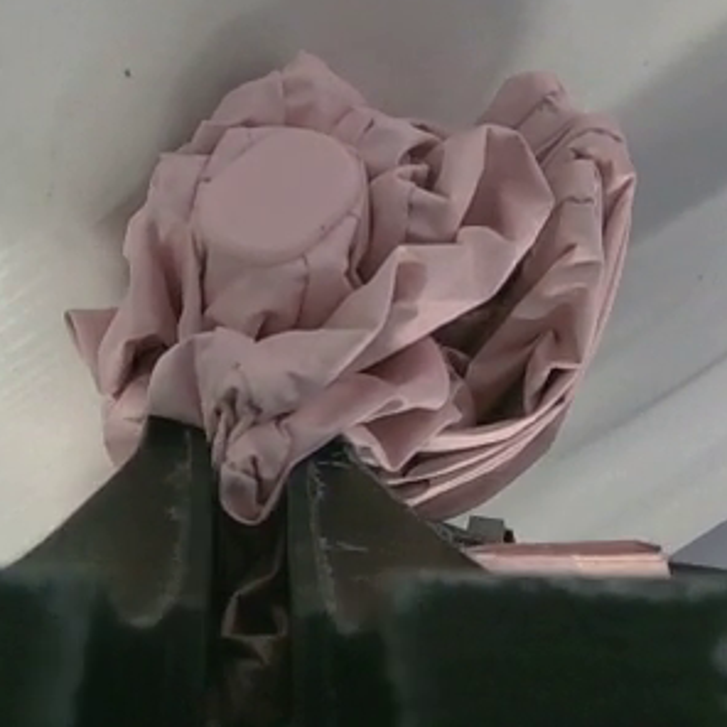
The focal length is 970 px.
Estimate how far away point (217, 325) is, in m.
0.11
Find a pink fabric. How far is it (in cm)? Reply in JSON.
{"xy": [362, 273], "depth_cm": 11.9}
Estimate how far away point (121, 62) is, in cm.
12.2
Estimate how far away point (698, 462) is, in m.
0.48
